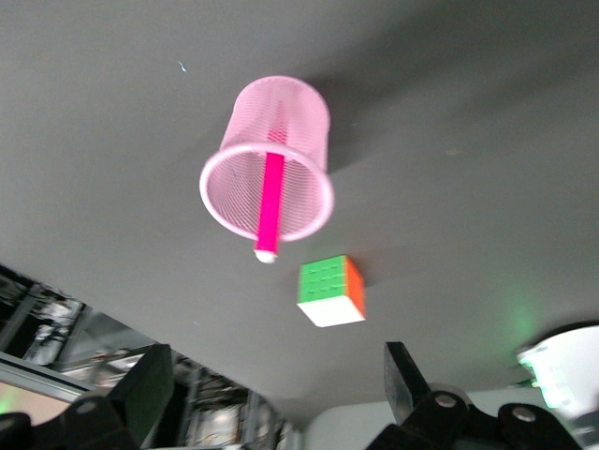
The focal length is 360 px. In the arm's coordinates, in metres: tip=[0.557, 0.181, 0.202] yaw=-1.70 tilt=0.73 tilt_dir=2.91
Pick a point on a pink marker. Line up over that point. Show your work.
Pink marker: pixel (272, 201)
Spot straight below the gripper: (310, 123)
Gap right in the picture ≈ -0.022 m
Gap up in the picture ≈ -0.013 m
Picture right, in the arm's axes = (cos(yaw), sin(yaw)) = (cos(-1.70), sin(-1.70)) = (-0.129, -0.992)
Picture up, in the arm's axes = (-sin(yaw), cos(yaw)) = (0.992, -0.129)
Move = gap right × picture right + gap up × picture up = -0.022 × (-0.129, -0.992) + (-0.013) × (0.992, -0.129) = (-0.010, 0.024) m
Goal = tip + move = (0.557, 0.181) + (-0.010, 0.024) = (0.547, 0.205) m
Distance to move = √((-0.010)² + 0.024²) = 0.026 m
Lined up to begin with (within 0.02 m)? 0.026 ≥ 0.02, so no
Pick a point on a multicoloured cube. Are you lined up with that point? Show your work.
Multicoloured cube: pixel (329, 292)
Spot straight below the gripper: (310, 123)
Gap right in the picture ≈ 0.025 m
Gap up in the picture ≈ -0.190 m
Picture right, in the arm's axes = (cos(yaw), sin(yaw)) = (cos(-1.70), sin(-1.70)) = (-0.129, -0.992)
Picture up, in the arm's axes = (-sin(yaw), cos(yaw)) = (0.992, -0.129)
Move = gap right × picture right + gap up × picture up = 0.025 × (-0.129, -0.992) + (-0.190) × (0.992, -0.129) = (-0.192, 0.000) m
Goal = tip + move = (0.557, 0.181) + (-0.192, 0.000) = (0.365, 0.181) m
Distance to move = √((-0.192)² + 0.000²) = 0.192 m
Lined up (within 0.02 m)? 0.192 ≥ 0.02, so no
